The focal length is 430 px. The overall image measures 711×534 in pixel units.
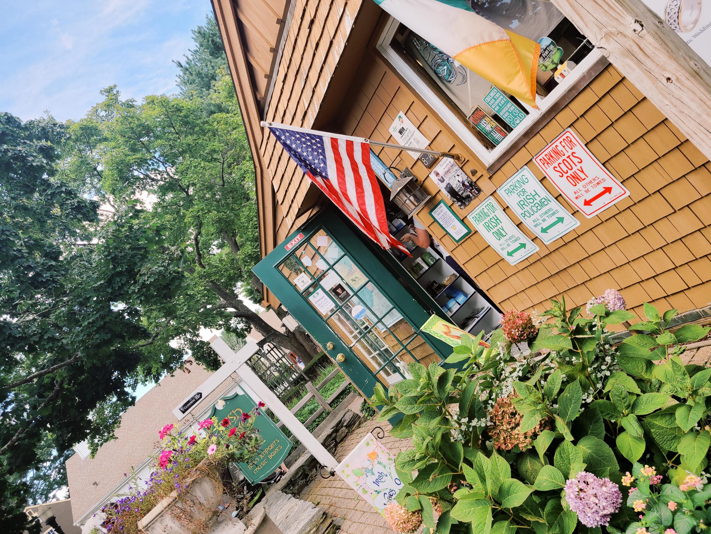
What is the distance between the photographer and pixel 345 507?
4.64m

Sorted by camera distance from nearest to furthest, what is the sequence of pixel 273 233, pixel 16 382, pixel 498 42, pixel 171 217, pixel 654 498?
1. pixel 654 498
2. pixel 498 42
3. pixel 273 233
4. pixel 16 382
5. pixel 171 217

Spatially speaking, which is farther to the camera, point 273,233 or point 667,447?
point 273,233

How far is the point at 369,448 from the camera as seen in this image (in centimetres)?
351

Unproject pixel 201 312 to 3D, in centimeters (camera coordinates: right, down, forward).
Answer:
(-464, 137, 1302)

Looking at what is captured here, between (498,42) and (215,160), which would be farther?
(215,160)

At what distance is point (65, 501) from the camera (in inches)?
862

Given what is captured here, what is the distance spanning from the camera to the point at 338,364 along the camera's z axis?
17.4 ft

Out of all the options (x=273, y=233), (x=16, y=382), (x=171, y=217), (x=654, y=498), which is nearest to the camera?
(x=654, y=498)

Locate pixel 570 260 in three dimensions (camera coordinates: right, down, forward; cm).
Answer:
(161, -5, 323)

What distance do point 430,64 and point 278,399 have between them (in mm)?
3592

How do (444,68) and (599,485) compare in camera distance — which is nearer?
(599,485)

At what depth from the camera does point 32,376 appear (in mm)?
11258

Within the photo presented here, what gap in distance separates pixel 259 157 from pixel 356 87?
230 centimetres

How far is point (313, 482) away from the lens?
260 inches

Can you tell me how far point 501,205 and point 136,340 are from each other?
39.9ft

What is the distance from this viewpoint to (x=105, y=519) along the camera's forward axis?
13.0 ft

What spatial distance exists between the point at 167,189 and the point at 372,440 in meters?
16.0

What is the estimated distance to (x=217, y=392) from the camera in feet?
51.3

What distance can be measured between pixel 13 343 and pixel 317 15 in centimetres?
1089

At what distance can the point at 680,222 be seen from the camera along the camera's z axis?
2.55 m

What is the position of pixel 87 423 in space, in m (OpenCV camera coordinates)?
(-7.70, 4.48, 12.39)

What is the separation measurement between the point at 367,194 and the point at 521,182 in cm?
115
